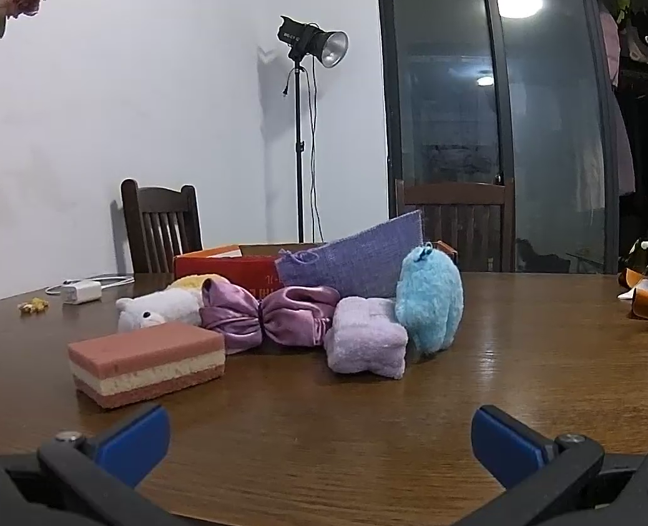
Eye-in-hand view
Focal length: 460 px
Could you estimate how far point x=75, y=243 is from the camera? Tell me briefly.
Point x=75, y=243 sits about 965 mm away.
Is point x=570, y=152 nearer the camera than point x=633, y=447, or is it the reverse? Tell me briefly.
The nearer one is point x=633, y=447.
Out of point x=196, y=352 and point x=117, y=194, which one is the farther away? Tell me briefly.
The more distant is point x=117, y=194.
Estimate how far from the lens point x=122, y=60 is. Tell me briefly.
Point x=122, y=60 sits about 1103 mm away.
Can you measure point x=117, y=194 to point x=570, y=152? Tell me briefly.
They're about 2069 mm apart.
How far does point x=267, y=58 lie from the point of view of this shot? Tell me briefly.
Point x=267, y=58 sits about 2183 mm away.
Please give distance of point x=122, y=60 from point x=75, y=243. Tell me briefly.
My estimate is 527 mm.
